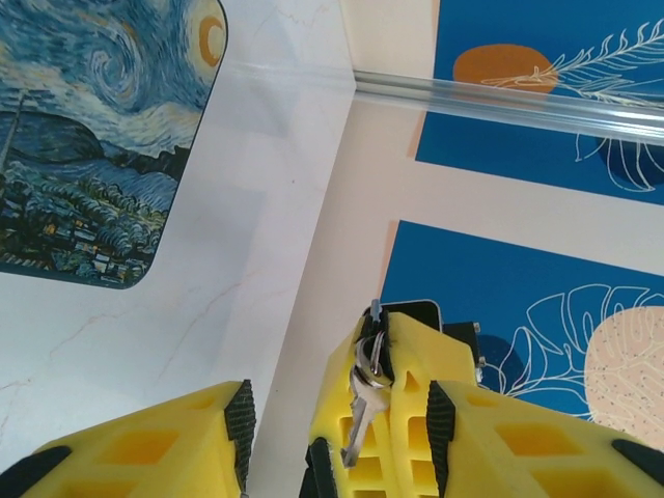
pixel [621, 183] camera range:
65.3 cm
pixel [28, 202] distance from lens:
11.3 cm
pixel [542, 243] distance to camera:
65.6 cm
